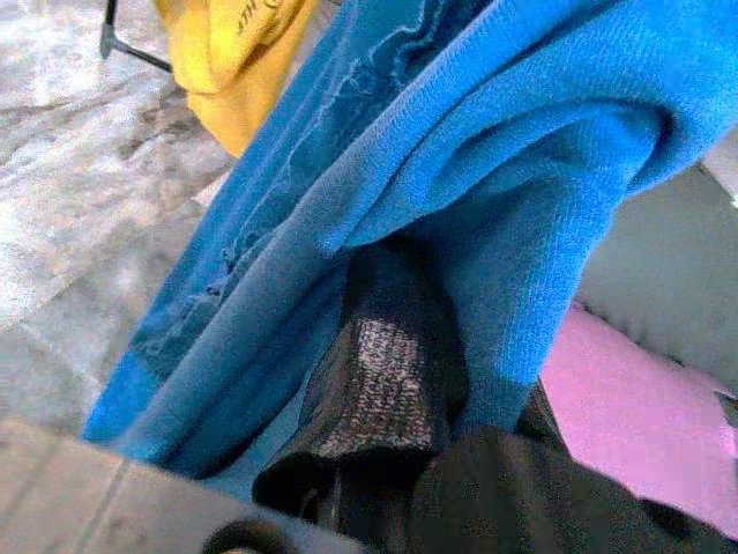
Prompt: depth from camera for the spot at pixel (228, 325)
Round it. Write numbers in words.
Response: Four inches

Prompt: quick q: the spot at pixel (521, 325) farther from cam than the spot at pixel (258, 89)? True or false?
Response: False

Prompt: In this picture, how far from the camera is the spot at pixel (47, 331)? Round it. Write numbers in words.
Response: Thirty-three inches

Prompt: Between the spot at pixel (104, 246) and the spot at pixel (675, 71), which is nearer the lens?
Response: The spot at pixel (675, 71)

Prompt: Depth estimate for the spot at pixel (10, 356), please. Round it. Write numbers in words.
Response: Thirty-two inches

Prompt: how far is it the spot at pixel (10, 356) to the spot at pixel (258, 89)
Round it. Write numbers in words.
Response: Twenty-eight inches

